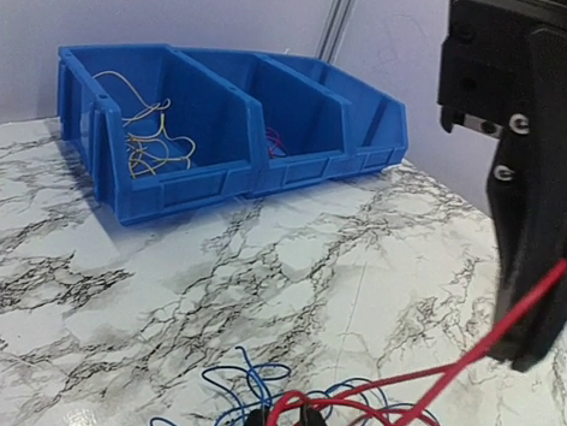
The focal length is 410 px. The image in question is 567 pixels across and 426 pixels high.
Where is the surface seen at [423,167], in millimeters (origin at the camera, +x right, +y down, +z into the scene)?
(275, -88, 762)

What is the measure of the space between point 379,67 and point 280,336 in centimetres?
64.1

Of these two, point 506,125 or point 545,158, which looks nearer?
point 545,158

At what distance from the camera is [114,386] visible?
236 mm

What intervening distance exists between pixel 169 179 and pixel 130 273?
8.9cm

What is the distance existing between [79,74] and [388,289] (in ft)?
1.251

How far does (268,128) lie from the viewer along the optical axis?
23.47 inches

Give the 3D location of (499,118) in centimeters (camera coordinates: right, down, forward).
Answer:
(6.9, -3.0, 11.5)

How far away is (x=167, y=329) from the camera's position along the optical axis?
289 millimetres

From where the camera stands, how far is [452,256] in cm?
49.1

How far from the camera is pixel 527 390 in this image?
326 millimetres

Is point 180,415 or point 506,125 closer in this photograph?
point 506,125

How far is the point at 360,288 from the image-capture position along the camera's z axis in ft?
1.283

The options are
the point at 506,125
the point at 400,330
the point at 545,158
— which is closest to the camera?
the point at 545,158

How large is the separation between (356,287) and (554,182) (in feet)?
1.079

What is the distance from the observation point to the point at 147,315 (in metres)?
0.293

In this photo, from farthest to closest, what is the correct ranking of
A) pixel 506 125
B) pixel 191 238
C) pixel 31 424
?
pixel 191 238 > pixel 31 424 > pixel 506 125

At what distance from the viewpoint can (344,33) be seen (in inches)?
32.08

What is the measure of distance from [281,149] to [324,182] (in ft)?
0.276

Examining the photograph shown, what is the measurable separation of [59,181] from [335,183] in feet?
1.170

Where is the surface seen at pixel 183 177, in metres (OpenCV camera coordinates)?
(-0.091, -0.032, 0.358)

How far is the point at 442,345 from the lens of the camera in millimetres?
353

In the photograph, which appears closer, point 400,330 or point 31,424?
point 31,424
